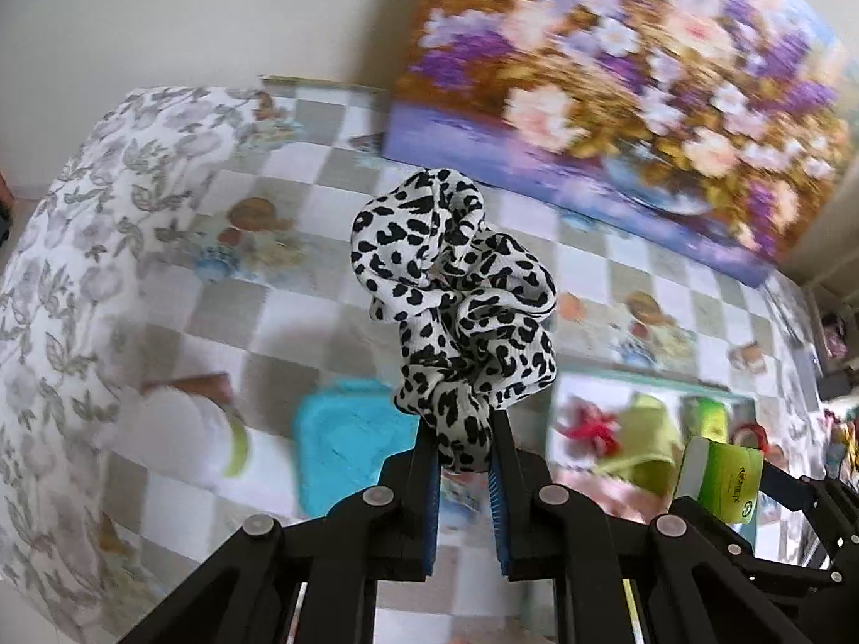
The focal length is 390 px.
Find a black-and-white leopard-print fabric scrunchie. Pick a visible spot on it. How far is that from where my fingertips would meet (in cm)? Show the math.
Where the fingertips would meet: pixel (457, 423), depth ≈ 13.1 cm
Black-and-white leopard-print fabric scrunchie: pixel (468, 298), depth ≈ 11.6 cm
Ahead = object depth − fingertip depth = 11.6 − 13.1 = -1.5 cm
Right of the fingertips ≈ 0.3 cm
Down from the fingertips ≈ -4.2 cm
Total distance = √(ahead² + right² + down²) = √((-1.5)² + 0.3² + (-4.2)²) = 4.5 cm
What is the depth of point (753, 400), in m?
0.366
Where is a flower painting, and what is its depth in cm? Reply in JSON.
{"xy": [605, 60], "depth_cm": 29.2}
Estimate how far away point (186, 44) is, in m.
0.334
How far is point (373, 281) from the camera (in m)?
0.111
